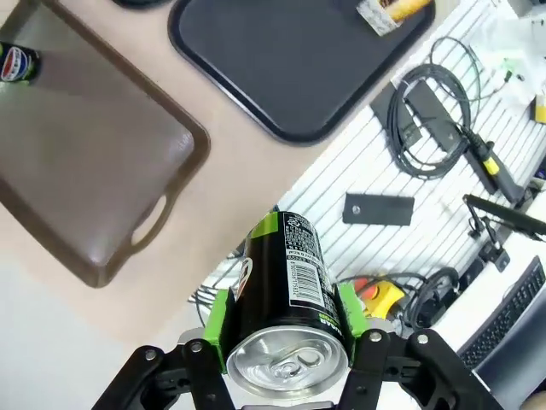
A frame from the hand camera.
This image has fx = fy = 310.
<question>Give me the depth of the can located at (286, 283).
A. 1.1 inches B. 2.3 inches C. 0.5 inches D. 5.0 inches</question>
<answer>D. 5.0 inches</answer>
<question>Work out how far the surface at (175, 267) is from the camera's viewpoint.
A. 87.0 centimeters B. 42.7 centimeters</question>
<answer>B. 42.7 centimeters</answer>
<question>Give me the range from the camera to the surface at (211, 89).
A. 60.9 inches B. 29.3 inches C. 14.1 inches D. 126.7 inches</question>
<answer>C. 14.1 inches</answer>
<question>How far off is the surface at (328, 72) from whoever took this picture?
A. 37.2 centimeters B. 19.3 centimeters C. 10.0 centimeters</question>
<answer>A. 37.2 centimeters</answer>
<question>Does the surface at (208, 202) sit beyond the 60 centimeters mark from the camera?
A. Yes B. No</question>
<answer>B. No</answer>
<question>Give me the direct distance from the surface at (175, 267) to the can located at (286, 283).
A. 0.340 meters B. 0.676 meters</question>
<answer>A. 0.340 meters</answer>
